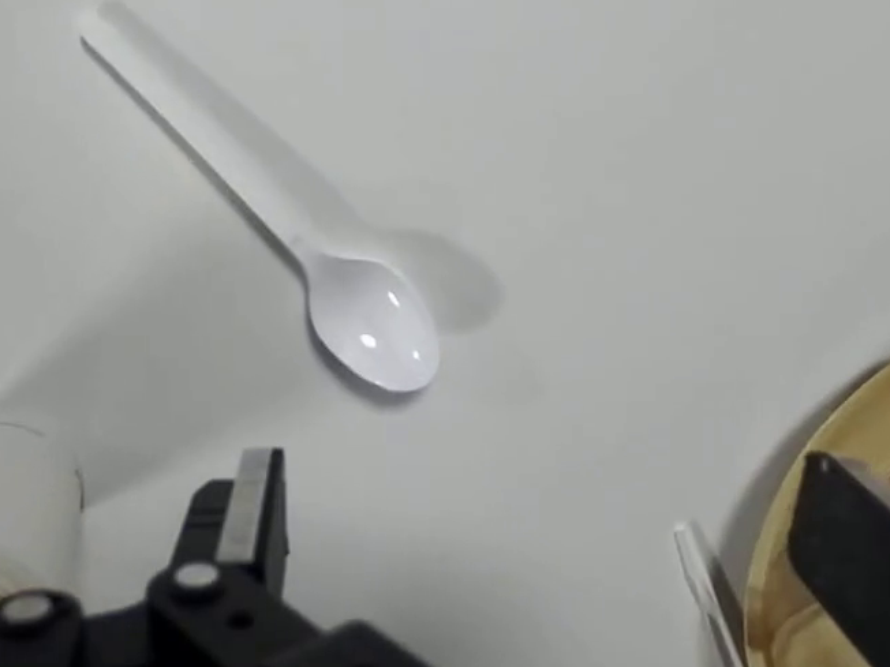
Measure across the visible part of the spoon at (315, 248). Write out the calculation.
True span ≈ 16.1 cm
Endpoints: (121, 4), (425, 385)
Span in pixels = sqrt((425 - 121)^2 + (385 - 4)^2) = 487 px
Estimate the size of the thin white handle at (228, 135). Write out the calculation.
True span ≈ 9.9 cm
Endpoints: (99, 6), (316, 223)
Span in pixels = sqrt((316 - 99)^2 + (223 - 6)^2) = 307 px
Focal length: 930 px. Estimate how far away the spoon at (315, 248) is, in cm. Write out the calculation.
Distance = focal length * true span / span in pixels = 930 * 16.1 / 487 = 30.7 cm
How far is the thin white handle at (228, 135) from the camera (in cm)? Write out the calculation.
Distance = focal length * true span / span in pixels = 930 * 9.9 / 307 = 30.0 cm
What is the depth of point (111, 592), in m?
0.398
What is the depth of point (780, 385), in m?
0.367
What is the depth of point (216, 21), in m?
0.299
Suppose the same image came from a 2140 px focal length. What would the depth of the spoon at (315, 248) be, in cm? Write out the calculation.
Distance = focal length * true span / span in pixels = 2140 * 16.1 / 487 = 70.7 cm
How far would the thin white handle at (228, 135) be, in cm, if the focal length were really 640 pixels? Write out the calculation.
Distance = focal length * true span / span in pixels = 640 * 9.9 / 307 = 20.6 cm
